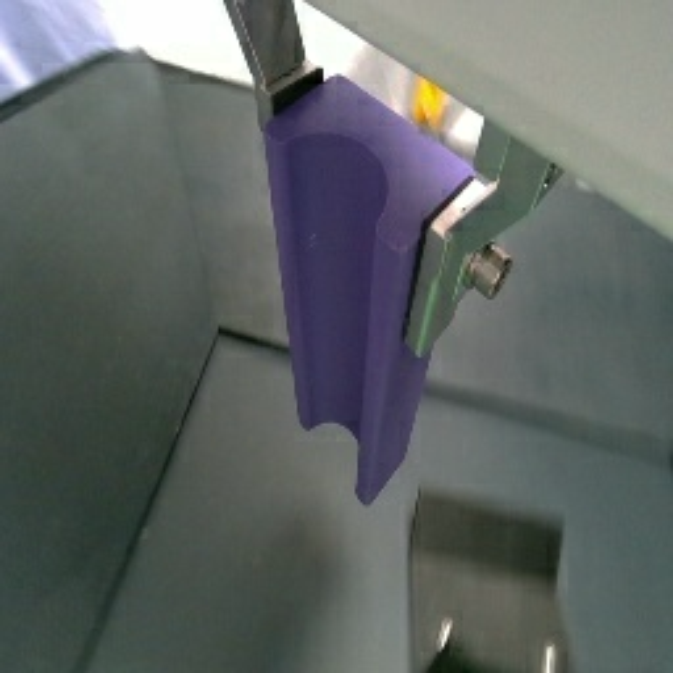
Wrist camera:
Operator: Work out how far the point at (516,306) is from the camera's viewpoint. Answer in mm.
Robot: 444 millimetres
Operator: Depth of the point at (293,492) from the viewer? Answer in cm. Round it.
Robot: 34 centimetres
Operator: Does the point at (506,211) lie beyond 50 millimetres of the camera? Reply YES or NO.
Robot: YES
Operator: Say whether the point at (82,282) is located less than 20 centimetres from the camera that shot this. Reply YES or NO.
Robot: NO
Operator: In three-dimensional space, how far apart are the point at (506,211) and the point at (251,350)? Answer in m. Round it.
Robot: 0.36 metres
